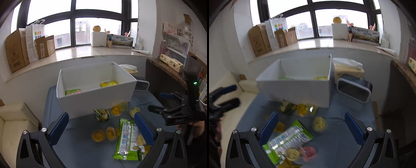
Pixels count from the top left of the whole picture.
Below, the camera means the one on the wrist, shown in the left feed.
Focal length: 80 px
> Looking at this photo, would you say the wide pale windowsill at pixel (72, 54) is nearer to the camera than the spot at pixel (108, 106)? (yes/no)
No.
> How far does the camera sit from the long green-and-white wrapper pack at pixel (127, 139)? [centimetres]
21 cm.
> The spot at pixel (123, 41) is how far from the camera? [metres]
0.77 m.
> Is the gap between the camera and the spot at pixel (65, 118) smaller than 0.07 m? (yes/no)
No.
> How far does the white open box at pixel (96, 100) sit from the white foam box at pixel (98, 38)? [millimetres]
750 mm.
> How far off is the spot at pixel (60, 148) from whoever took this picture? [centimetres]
18 cm.
